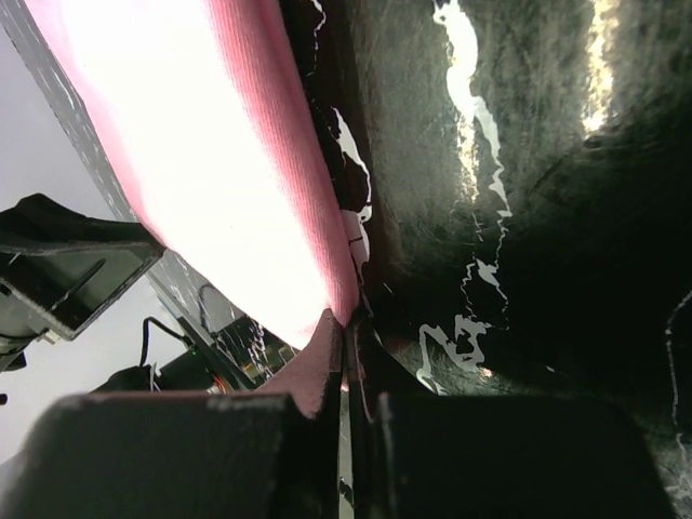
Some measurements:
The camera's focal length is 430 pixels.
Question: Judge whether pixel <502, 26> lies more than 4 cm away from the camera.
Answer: Yes

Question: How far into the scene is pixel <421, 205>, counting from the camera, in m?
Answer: 0.095 m

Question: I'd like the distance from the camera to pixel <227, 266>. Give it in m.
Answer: 0.201 m

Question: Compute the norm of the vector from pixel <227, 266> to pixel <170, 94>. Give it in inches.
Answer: 3.3 in

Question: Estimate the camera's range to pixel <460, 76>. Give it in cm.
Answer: 7.0 cm

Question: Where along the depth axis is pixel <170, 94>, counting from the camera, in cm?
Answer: 13.8 cm

